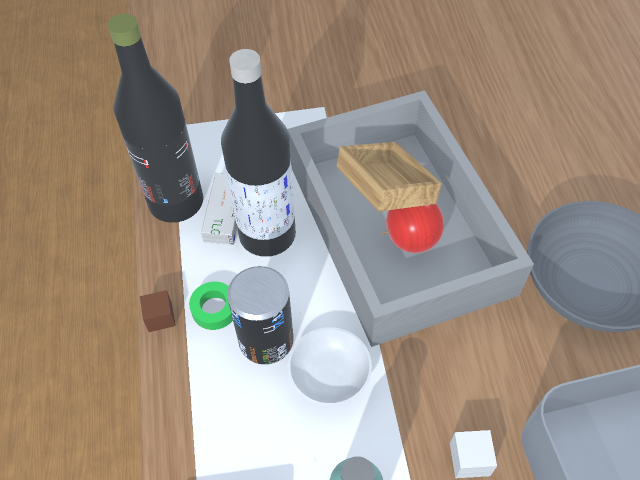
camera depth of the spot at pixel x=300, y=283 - 0.90 metres.
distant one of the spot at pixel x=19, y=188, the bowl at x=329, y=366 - The spot at pixel x=19, y=188.
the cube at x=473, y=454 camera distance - 0.74 metres.
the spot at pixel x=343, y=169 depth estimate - 0.90 metres.
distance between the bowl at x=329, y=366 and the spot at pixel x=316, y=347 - 0.03 metres.
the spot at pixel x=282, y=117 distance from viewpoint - 1.06 metres.
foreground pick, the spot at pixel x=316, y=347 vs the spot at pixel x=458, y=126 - The spot at pixel x=316, y=347.
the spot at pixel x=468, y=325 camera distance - 0.87 metres.
